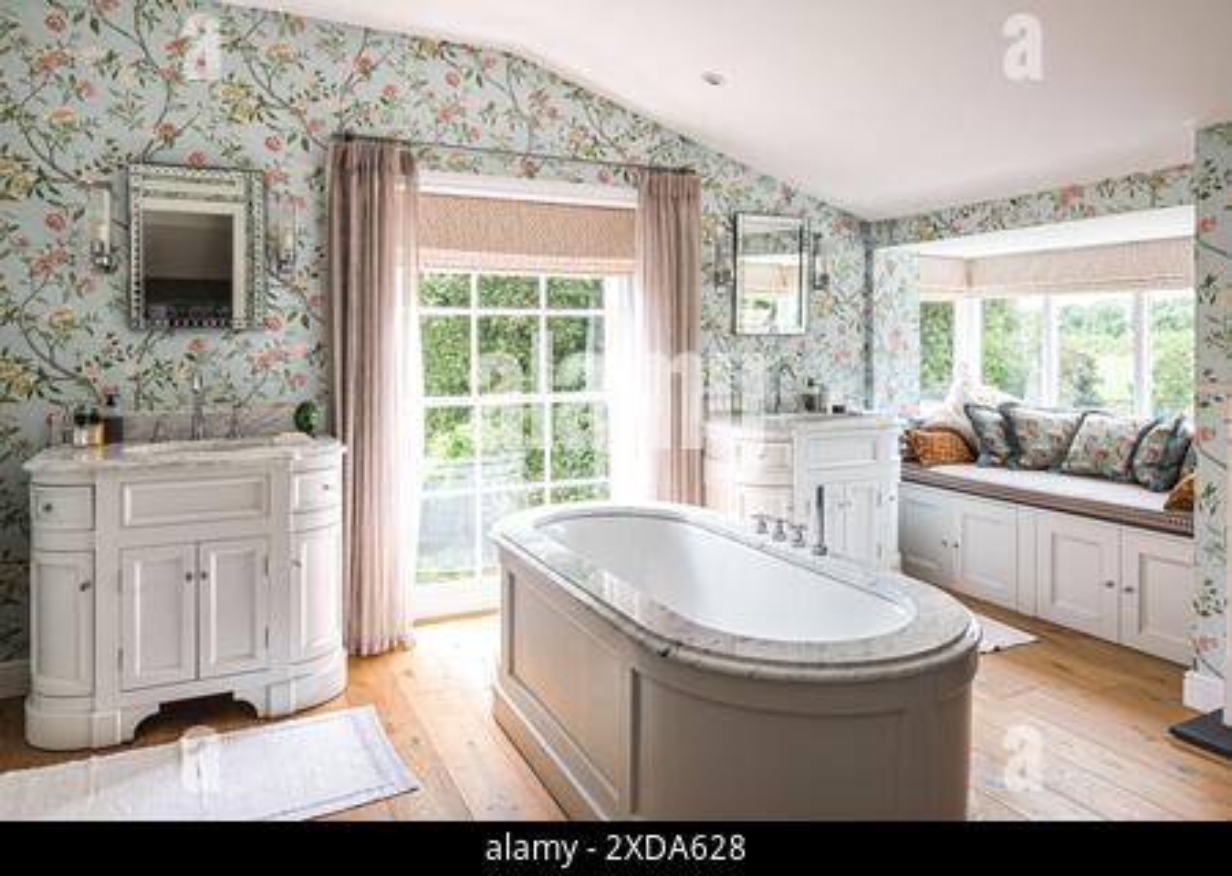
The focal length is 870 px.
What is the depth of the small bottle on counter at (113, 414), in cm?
328.5
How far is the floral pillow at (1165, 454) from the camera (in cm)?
410.2
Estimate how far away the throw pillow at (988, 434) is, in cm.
491.4
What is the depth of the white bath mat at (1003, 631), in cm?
387.9
